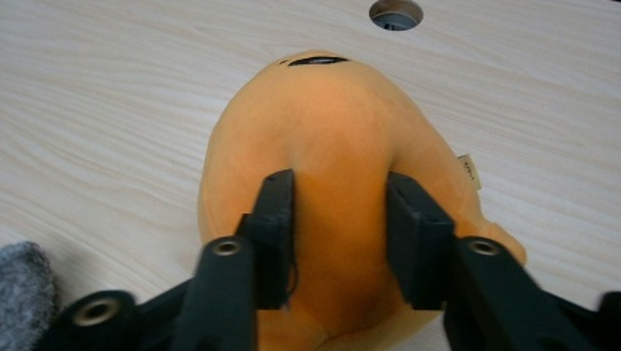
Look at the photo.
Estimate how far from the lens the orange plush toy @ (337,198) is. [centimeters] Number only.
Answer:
9.3
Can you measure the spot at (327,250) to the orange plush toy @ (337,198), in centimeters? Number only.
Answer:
1.6
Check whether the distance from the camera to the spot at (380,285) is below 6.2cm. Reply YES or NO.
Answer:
NO
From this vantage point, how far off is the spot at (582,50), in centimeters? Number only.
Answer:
26.4
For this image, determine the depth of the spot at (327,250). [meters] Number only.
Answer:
0.094
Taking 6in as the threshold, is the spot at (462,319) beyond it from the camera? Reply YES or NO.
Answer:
NO
